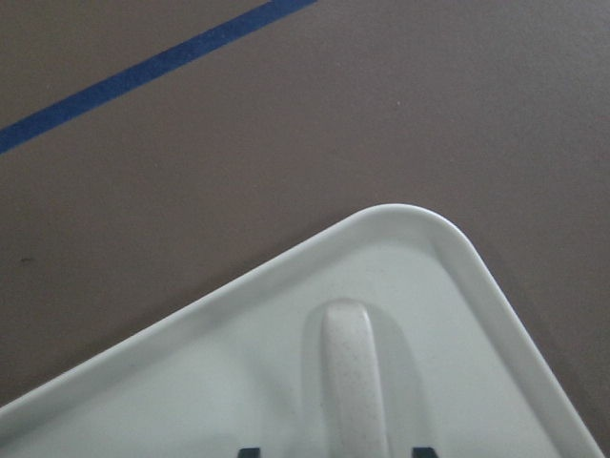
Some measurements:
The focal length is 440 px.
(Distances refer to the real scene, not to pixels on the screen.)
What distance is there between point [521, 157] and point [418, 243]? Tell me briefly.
About 6.2 centimetres apart.
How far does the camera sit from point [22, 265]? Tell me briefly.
Estimated at 17.3 centimetres.
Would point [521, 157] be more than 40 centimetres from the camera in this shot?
No.
